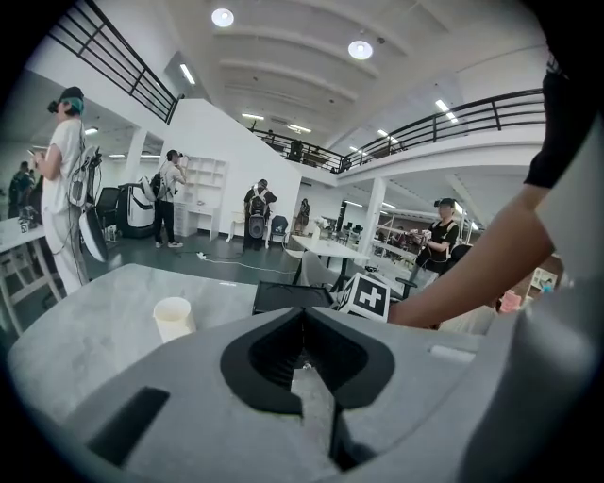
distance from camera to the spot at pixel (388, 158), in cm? The range from the camera to the spot at pixel (388, 158) is 291.6 cm.
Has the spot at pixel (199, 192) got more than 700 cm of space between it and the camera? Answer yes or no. no
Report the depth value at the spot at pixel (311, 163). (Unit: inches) The camera sees the spot at pixel (311, 163) at a depth of 223.3 in.
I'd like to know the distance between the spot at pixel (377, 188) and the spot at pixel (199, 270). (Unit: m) A straight line from the spot at pixel (377, 188) to the spot at pixel (199, 270) would be 4.253 m long.
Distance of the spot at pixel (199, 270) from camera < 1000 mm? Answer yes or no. no
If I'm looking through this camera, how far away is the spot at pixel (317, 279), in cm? The depth of the spot at pixel (317, 279) is 109.4 cm.
